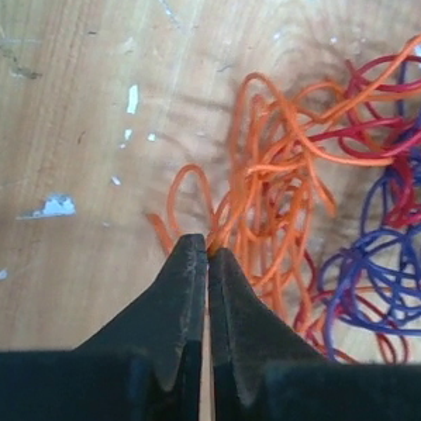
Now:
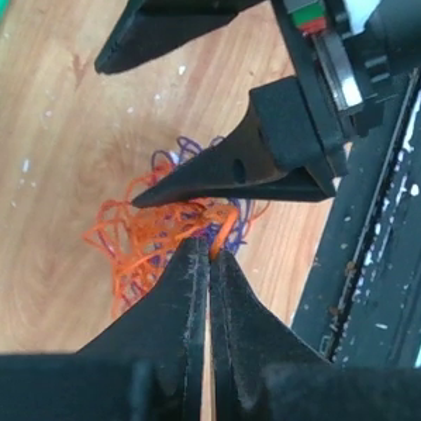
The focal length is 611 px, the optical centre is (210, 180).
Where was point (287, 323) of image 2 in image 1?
out of view
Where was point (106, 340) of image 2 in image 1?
on the gripper
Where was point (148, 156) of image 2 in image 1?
[373, 59]
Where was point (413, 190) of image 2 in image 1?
out of view
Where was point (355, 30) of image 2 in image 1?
out of view
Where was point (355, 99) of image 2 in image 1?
out of view
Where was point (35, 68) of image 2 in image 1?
out of view
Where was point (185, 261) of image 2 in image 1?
on the gripper
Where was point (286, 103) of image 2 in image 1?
moved
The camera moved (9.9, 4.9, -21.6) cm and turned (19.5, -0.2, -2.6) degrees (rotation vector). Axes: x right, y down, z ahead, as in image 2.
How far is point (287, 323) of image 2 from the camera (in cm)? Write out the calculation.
Same point in image 1: out of view, so can't triangulate
Depth ≈ 43.6 cm
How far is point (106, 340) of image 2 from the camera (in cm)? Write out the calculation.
Same point in image 1: it moves with the camera, so can't triangulate
Depth ≈ 8.7 cm
